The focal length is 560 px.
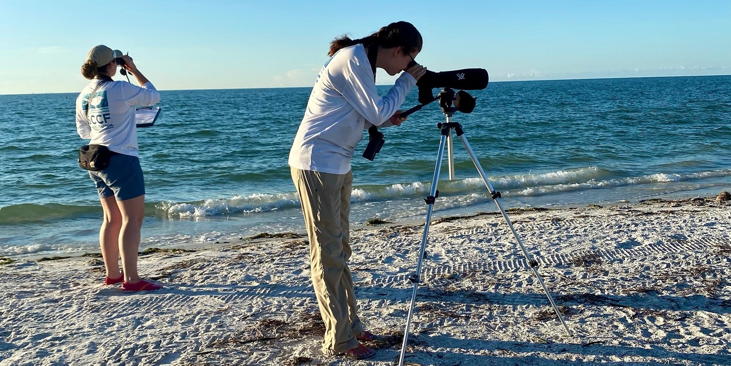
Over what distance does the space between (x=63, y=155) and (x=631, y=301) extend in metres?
16.2

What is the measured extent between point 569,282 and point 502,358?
137cm

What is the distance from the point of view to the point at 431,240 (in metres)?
5.50

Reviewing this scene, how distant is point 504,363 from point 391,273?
1.64 m

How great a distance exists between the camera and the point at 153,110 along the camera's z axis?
4.14 metres

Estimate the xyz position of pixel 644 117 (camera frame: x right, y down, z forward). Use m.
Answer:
(12.09, -2.84, 24.14)

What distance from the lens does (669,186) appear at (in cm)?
1000

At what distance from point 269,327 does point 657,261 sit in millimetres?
3147

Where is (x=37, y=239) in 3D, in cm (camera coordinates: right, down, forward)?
(-426, 74, 724)

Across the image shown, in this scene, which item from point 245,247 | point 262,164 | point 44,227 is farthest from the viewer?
point 262,164

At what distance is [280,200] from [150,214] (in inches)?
79.9

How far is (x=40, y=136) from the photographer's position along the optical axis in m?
21.7

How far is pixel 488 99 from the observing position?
48.0 meters

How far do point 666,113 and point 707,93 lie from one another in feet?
83.6

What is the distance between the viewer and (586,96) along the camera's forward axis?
4872 centimetres

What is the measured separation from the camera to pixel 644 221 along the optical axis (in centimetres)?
601

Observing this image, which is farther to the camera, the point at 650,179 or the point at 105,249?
the point at 650,179

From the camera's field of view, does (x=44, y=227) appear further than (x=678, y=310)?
Yes

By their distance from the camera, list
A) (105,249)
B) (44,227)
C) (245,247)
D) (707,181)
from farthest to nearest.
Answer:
(707,181)
(44,227)
(245,247)
(105,249)

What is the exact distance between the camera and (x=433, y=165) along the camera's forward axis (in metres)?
13.4

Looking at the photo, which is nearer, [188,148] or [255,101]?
[188,148]

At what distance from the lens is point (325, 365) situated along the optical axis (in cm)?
295

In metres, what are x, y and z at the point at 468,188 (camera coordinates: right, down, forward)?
(1.87, 0.10, 10.09)
